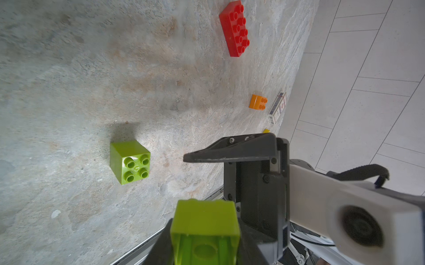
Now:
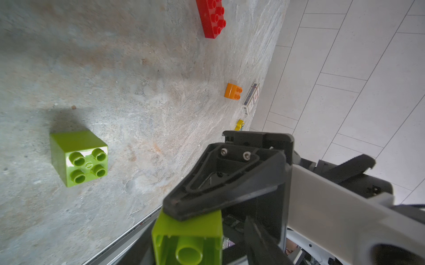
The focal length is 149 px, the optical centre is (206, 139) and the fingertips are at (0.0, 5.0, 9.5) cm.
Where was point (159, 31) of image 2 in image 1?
[191, 57]
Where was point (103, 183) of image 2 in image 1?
[143, 185]
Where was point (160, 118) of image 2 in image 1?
[189, 129]
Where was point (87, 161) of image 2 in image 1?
[136, 164]
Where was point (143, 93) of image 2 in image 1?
[177, 108]
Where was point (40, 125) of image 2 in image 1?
[105, 136]
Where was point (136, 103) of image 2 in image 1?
[171, 117]
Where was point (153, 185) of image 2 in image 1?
[182, 190]
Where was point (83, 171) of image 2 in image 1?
[132, 173]
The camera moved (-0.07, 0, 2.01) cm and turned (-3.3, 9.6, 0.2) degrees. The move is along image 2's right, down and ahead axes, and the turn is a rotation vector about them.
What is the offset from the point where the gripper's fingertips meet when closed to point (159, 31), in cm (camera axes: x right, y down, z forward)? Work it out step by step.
Match in image 1: (191, 57)
Lens distortion: small
With the camera's turn undone = (191, 57) rotated by (3.3, -9.6, -0.2) degrees = (164, 43)
Parallax in y = 43 - 31 = 12 px
Pixels from centre = 43 - 139 = -96 px
Depth = (focal length · move down - pixels from centre · move ahead) / parallax = (149 · 0 - (-96) · 2.01) / 12 = (0 - (-192.96)) / 12 = 192.96 / 12 = 16.1 cm
Right of the camera ≈ -5.1 cm
Down from the camera ≈ -11.0 cm
Offset = (right, down, depth) - fingertips = (-5.1, -11.0, 16.1) - (0.0, 5.0, 9.5) = (-5.1, -16.0, 6.6) cm
If I closed now, would that point be between the fingertips? no
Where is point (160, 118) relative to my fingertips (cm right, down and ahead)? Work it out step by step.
Match in image 1: (189, 129)
Lens distortion: small
With the camera's turn undone = (189, 129) rotated by (3.3, -9.6, -0.2) degrees = (163, 120)
Parallax in x = 163 - 160 = 3 px, too small to triangulate
Estimated depth ≈ 22.2 cm
Right of the camera ≈ -7.0 cm
Down from the camera ≈ -3.0 cm
Offset = (right, down, depth) - fingertips = (-7.0, -3.0, 22.2) - (0.0, 5.0, 9.5) = (-7.0, -8.0, 12.7) cm
If I closed now, would that point be between the fingertips? no
